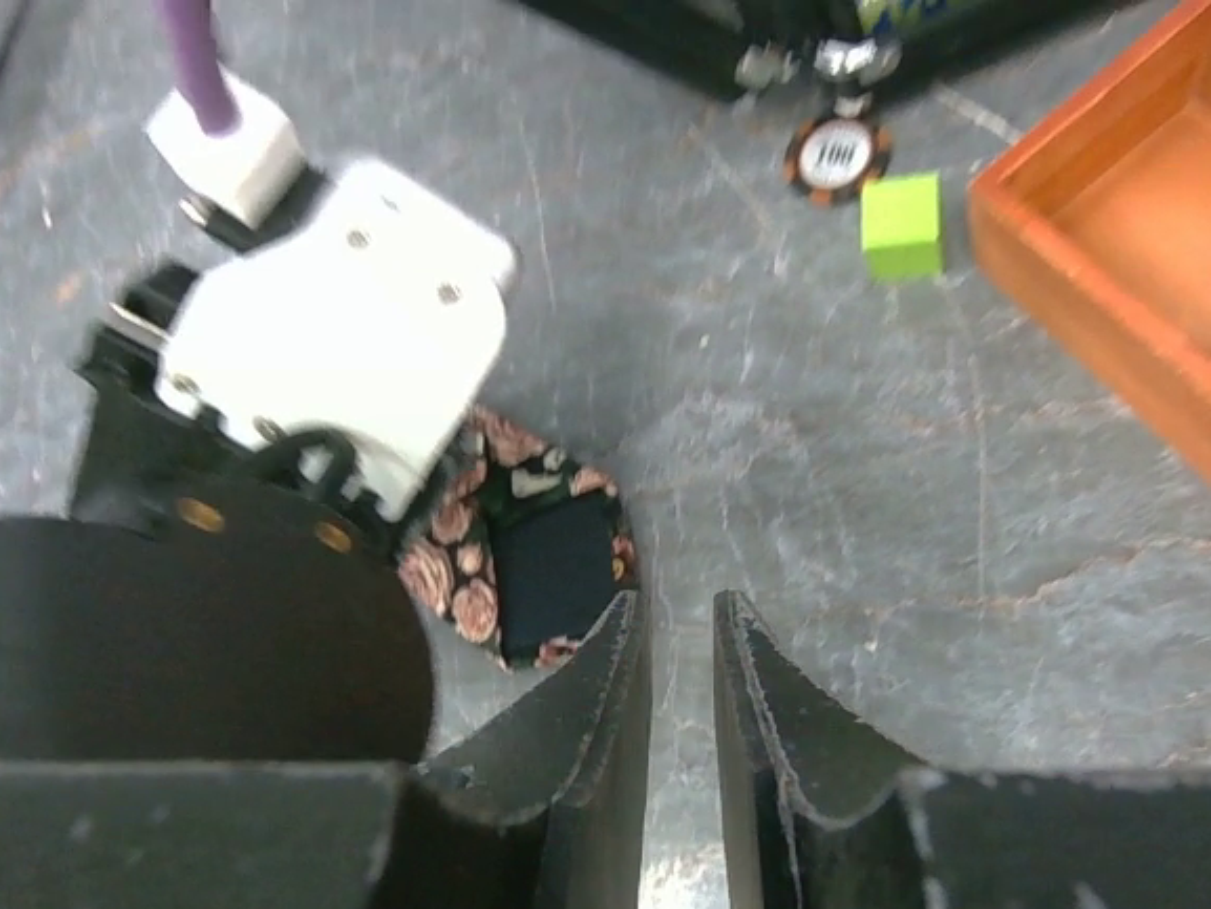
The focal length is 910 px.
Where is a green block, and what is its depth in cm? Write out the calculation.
Location: (901, 200)
Edges: (899, 177), (904, 278)
Size in pixels = sqrt((904 - 899)^2 + (278 - 177)^2) = 101 px
Physical size: about 3.3 cm
Depth = focal length * physical size / size in pixels = 910 * 3.3 / 101 = 29.7 cm
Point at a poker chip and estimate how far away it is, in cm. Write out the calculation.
Location: (840, 152)
Edges: (815, 202), (857, 118)
Size in pixels = sqrt((857 - 815)^2 + (202 - 118)^2) = 94 px
Physical size: about 3.7 cm
Depth = focal length * physical size / size in pixels = 910 * 3.7 / 94 = 35.8 cm
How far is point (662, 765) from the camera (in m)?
0.302
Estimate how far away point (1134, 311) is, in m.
0.243
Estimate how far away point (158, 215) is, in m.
0.467
